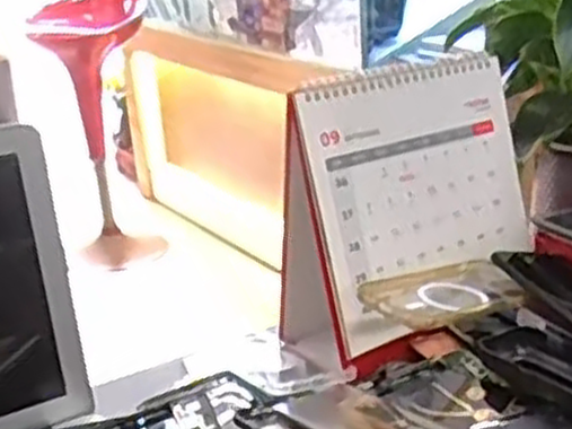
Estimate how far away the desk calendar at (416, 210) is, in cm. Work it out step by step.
Opposite edges: (406, 65), (406, 358)
True size ≈ 24.1 cm
Size in pixels = 358 - 65 = 293 px
Focal length ≈ 890 px
Depth = focal length × true size / size in pixels = 890 × 24.1 / 293 = 73.2 cm
